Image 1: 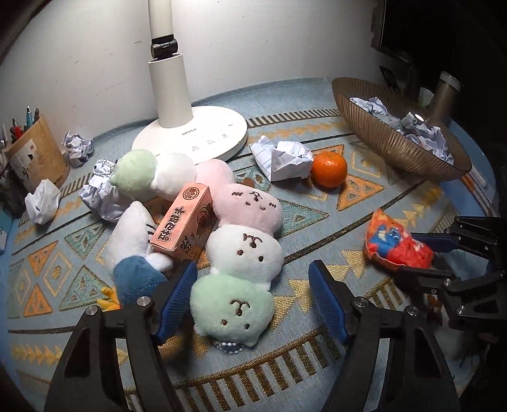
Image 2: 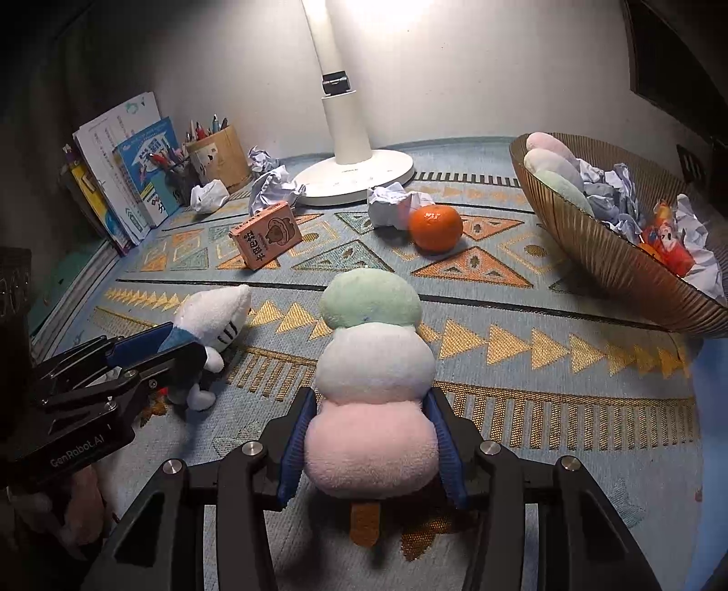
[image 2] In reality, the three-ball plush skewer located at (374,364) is two inches wide.
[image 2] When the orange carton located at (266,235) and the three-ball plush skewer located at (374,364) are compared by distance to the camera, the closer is the three-ball plush skewer.
